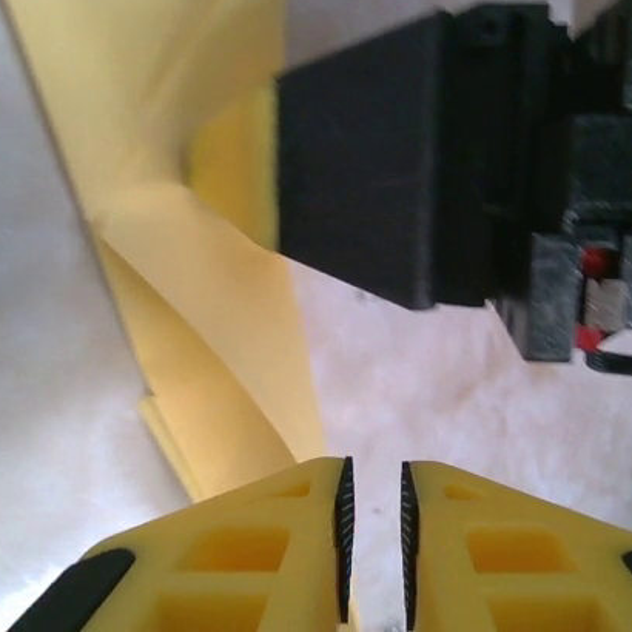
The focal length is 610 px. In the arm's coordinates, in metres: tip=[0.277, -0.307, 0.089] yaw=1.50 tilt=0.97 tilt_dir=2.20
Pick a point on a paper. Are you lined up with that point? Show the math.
Paper: at (153, 93)
Where the gripper would land if lowered vertically: (144, 432)
Gap right in the image: about -0.002 m
Gap up in the image: about 0.082 m
Image right, in the arm's axes = (cos(yaw), sin(yaw)) = (cos(1.50), sin(1.50)) = (0.071, 0.997)
Image up, in the arm's axes = (-sin(yaw), cos(yaw)) = (-0.997, 0.071)
Move = gap right * image right + gap up * image up = -0.002 * (0.071, 0.997) + 0.082 * (-0.997, 0.071) = (-0.082, 0.004) m
Target = tip + move = (0.277, -0.307) + (-0.082, 0.004) = (0.195, -0.303) m
Distance to move = sqrt((-0.082)^2 + 0.004^2) = 0.082 m
Lined up (within 0.02 m)? 0.082 >= 0.02, so no
